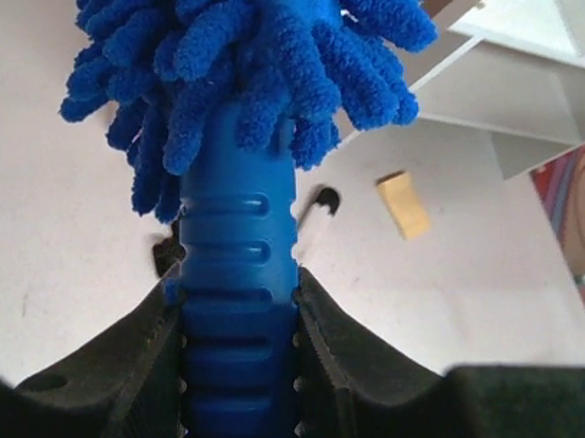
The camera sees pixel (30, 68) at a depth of 52.2cm.
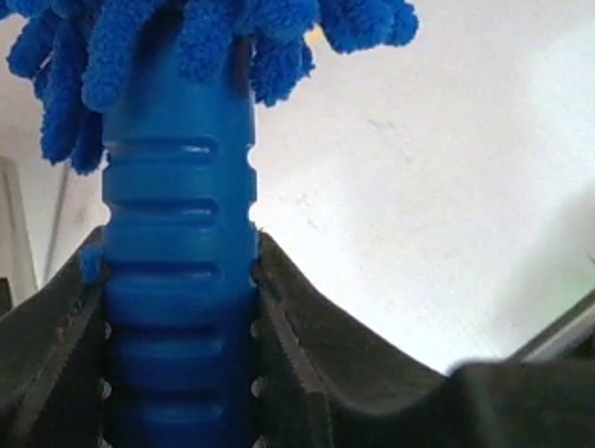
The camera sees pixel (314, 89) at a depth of 48.7cm.
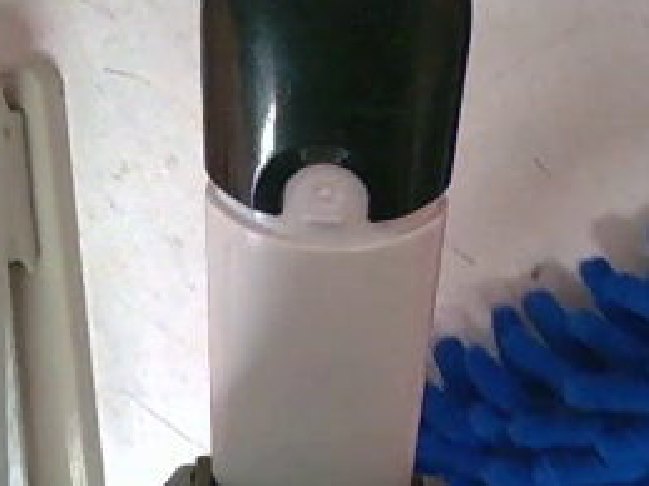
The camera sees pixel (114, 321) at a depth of 26.0cm.
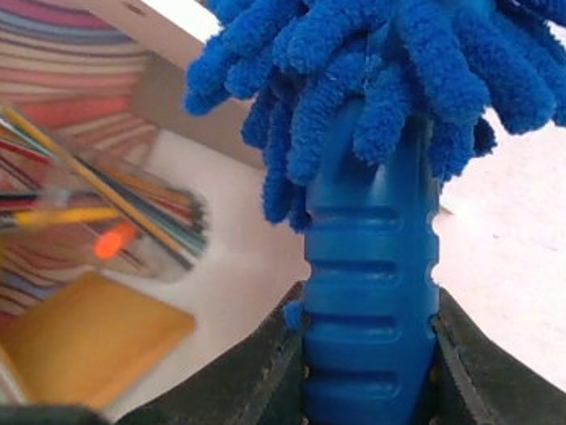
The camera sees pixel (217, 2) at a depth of 12.4cm.
